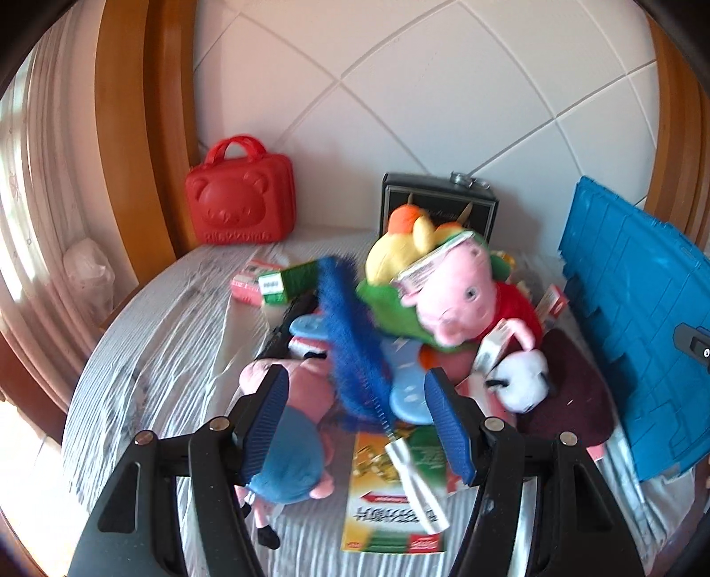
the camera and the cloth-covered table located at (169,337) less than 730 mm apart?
yes
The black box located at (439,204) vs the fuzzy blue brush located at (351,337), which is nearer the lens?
the fuzzy blue brush
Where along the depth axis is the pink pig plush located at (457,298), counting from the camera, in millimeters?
about 273 mm
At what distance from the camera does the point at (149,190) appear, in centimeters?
about 60.7 cm
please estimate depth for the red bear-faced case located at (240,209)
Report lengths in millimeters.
about 600 mm
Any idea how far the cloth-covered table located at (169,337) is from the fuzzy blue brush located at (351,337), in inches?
about 14.5 in
